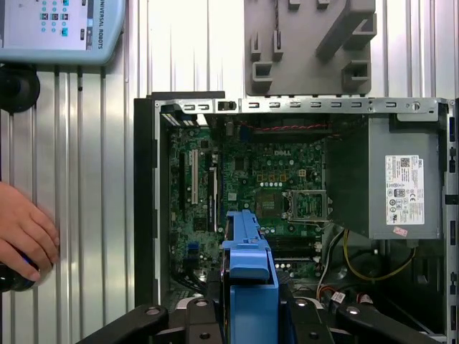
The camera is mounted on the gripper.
If you stood behind the lens, would the pendant be on your right compared to the grey power supply?
A) no
B) yes
Answer: A) no
If the photo is rotated 90 degrees clockwise, which ends up farther right: the fixture or the grey power supply?
A) the fixture
B) the grey power supply
Answer: A) the fixture
Which way, right or left in the camera's view, would the disk move if kicked on the side turned away from the grey power supply?
A) left
B) right
Answer: B) right
If the arm drove the camera straight at either of the disk or the fixture at the same speed, which would leave more time to stop before impact?
A) the disk
B) the fixture
Answer: B) the fixture
Which of the two gets the larger horizontal pixel coordinate, the pendant or the fixture?
A) the fixture
B) the pendant
Answer: A) the fixture
Which side of centre, right or left, is the only one the fixture is absent from?
A) right
B) left
Answer: B) left
